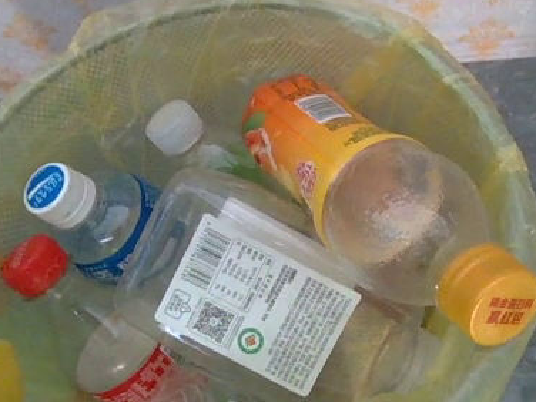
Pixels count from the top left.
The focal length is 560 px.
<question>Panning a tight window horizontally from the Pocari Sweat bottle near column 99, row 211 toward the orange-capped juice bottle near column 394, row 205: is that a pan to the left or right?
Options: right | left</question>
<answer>right</answer>
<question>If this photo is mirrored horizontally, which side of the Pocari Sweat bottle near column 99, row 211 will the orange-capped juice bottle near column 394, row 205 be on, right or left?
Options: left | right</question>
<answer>left</answer>
